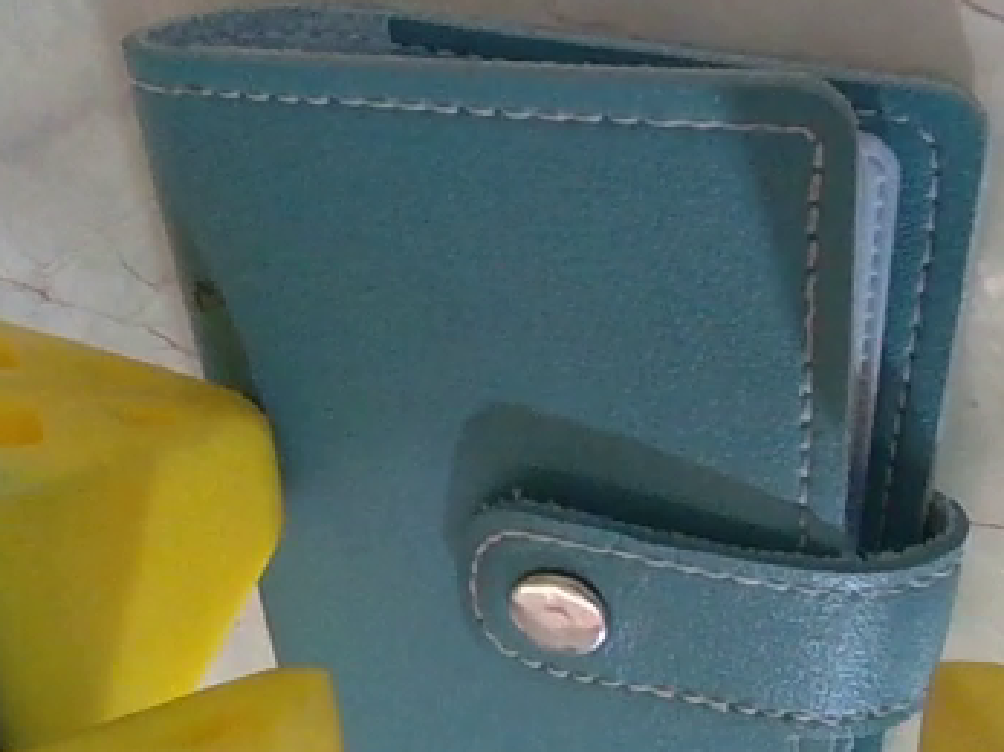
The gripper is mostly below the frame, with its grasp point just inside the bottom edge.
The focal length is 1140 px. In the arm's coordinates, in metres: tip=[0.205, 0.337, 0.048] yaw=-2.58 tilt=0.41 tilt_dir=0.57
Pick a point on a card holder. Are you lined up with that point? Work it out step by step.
Card holder: at (585, 313)
Where the gripper would land: (688, 612)
Gap right in the picture ~ -0.011 m
Gap up in the picture ~ 0.028 m
Picture right, in the arm's axes = (cos(yaw), sin(yaw)) = (cos(-2.58), sin(-2.58)) = (-0.846, -0.533)
Picture up, in the arm's axes = (-sin(yaw), cos(yaw)) = (0.533, -0.846)
Move = gap right * picture right + gap up * picture up = -0.011 * (-0.846, -0.533) + 0.028 * (0.533, -0.846) = (0.024, -0.018) m
New position = tip + move = (0.205, 0.337) + (0.024, -0.018) = (0.229, 0.319) m
Length of the move = sqrt(0.024**2 + (-0.018)**2) = 0.030 m
Lined up (within 0.02 m)? 0.030 >= 0.02, so no
